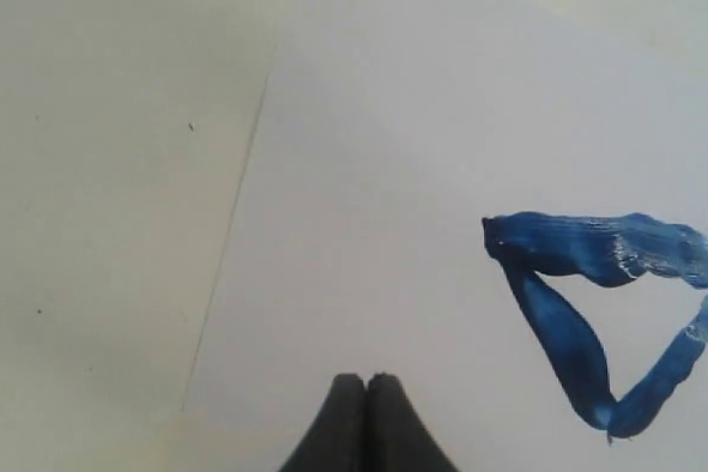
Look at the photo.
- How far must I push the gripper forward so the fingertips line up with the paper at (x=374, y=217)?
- 0.117 m
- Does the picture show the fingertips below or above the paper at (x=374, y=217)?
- below
